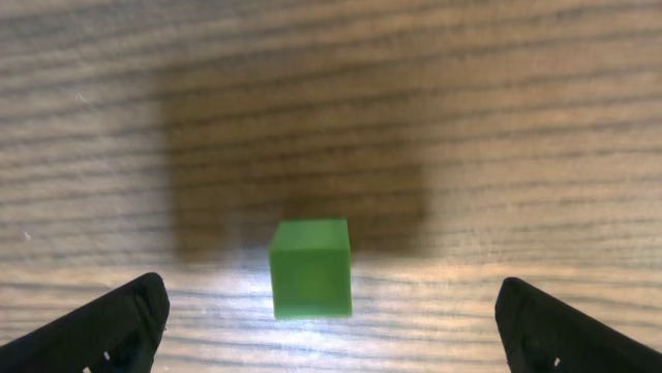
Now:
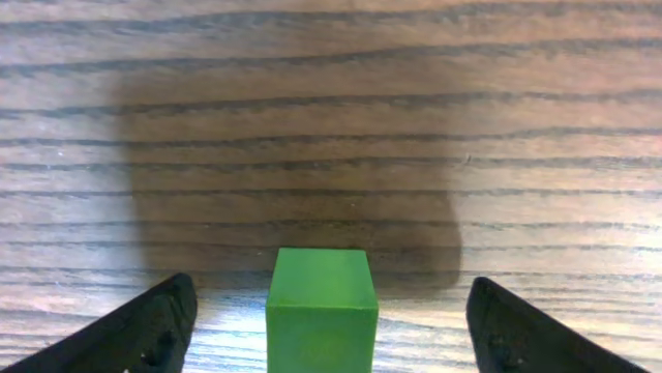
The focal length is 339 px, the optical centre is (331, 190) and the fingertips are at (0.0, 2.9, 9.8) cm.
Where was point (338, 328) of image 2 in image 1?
[319, 264]
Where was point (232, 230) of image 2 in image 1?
[244, 212]
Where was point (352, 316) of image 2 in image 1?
[330, 253]
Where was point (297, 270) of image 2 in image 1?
[290, 231]
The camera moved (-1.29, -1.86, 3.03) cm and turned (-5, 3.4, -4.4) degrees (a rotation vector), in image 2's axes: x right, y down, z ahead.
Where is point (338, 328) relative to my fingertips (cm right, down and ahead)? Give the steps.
Match in image 1: (319, 264)
Lens distortion: small
With the camera's turn undone = (319, 264) rotated by (5, -3.4, 4.4) degrees = (295, 232)
Shift in y = 232 - 328 = -96 px
Pixels from centre = 232 - 190 = 42 px
Depth = (focal length × move down - pixels from centre × move ahead) / shift = (339 × (-1.86) - 42 × 3.03) / (-96) = (-630.54 - 127.26) / (-96) = -757.8 / (-96) = 7.9 cm
Right of the camera = (x - centre x) × depth / focal length = (338 - 331) × 7.9 / 339 = 0.2 cm
Down from the camera = (y - centre y) × depth / focal length = (328 - 190) × 7.9 / 339 = 3.2 cm
From the fingertips = (right, down, depth) - fingertips = (0.2, 3.2, 7.9) - (0.0, 2.9, 9.8) = (0.2, 0.3, -1.9) cm
Is that point where the fingertips would close? yes
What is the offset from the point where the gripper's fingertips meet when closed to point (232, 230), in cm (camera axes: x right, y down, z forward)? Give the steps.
Match in image 1: (244, 212)
Lens distortion: small
With the camera's turn undone = (244, 212) rotated by (5, -3.4, 4.4) degrees = (222, 175)
Shift in y = 175 - 230 = -55 px
Pixels from centre = 175 - 190 = -15 px
Depth = (focal length × move down - pixels from centre × move ahead) / shift = (339 × (-1.86) - (-15) × 3.03) / (-55) = (-630.54 - (-45.45)) / (-55) = -585.09 / (-55) = 10.6 cm
Right of the camera = (x - centre x) × depth / focal length = (232 - 331) × 10.6 / 339 = -3.1 cm
Down from the camera = (y - centre y) × depth / focal length = (230 - 190) × 10.6 / 339 = 1.3 cm
From the fingertips = (right, down, depth) - fingertips = (-3.1, 1.3, 10.6) - (0.0, 2.9, 9.8) = (-3.1, -1.6, 0.8) cm
Is that point where the fingertips would close? maybe
